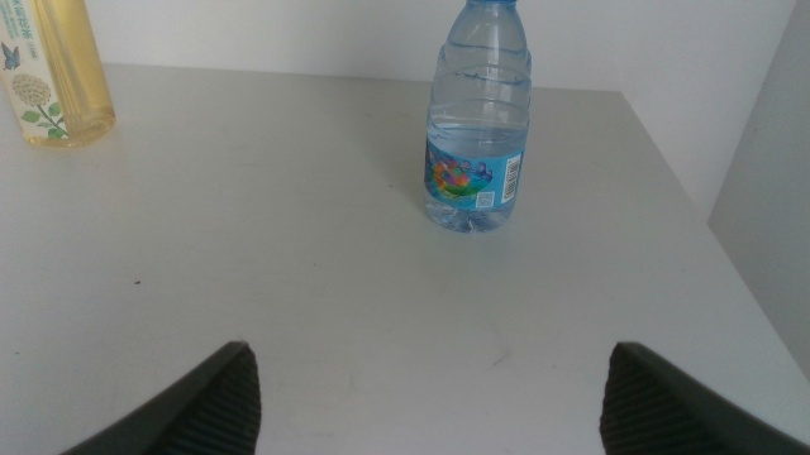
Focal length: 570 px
Up or down in image to aim the gripper at the bottle at <482, 81>	up
the bottle at <482, 81> side relative to gripper (left/right)	right
the bottle at <482, 81> approach depth from the jaw tips	0.24 metres
